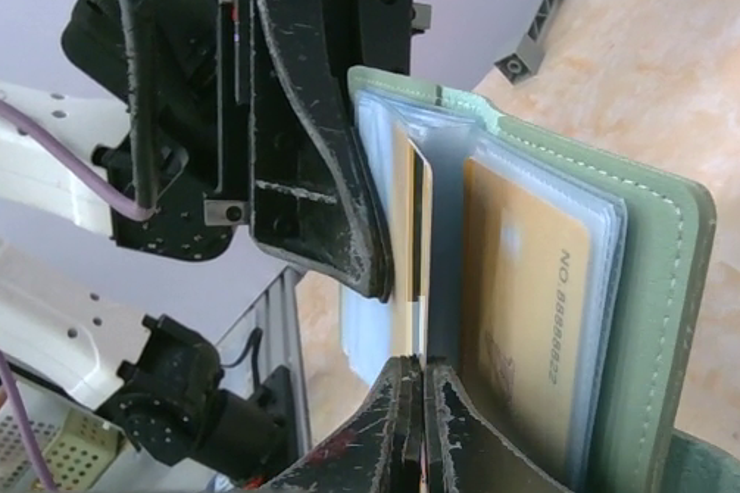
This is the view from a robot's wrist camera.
Should the end effector go left or right so it's aligned with the gold card seen at (528, 242)? Looks like right.
What's the range from the camera to the gold card seen at (528, 242)? Depth: 11.8 centimetres.
